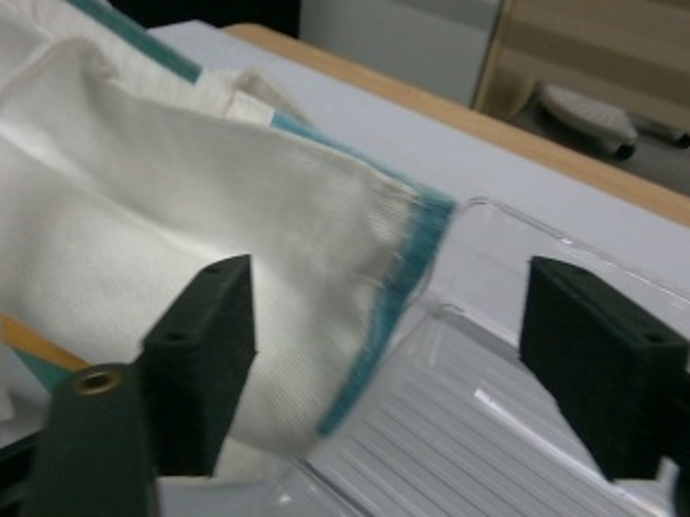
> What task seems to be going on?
Handling a cloth near a container
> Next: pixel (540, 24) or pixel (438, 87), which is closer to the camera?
pixel (540, 24)
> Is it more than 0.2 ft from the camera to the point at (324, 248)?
Yes.
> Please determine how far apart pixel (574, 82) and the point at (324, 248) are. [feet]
4.7
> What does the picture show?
A robot gripper's dark fingers are above a table with a white cloth edged in blue-green and a clear plastic container.
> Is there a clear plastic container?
Yes, there is a clear plastic container on the table.
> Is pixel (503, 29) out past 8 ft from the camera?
No.
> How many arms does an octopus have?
Eight arms
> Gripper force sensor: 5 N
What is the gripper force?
The gripper force is 5 N.
